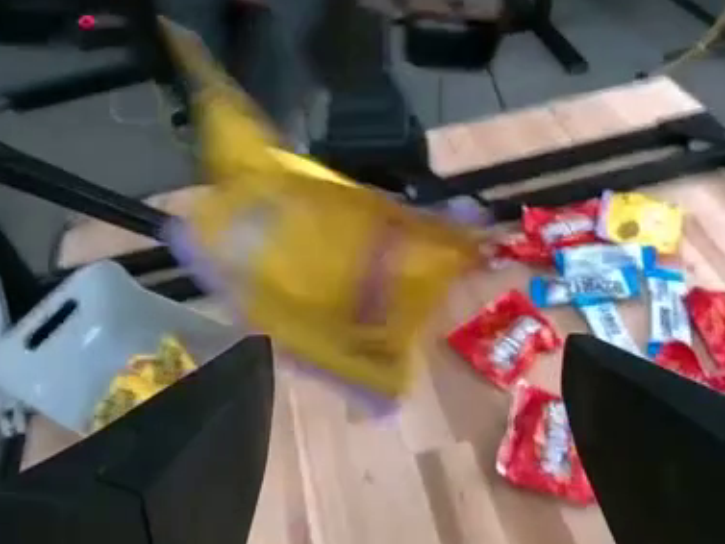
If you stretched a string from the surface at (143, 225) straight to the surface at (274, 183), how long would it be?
approximately 47.5 cm
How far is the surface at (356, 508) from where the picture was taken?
approximately 46.0 cm
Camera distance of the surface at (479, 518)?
approximately 44.4 cm
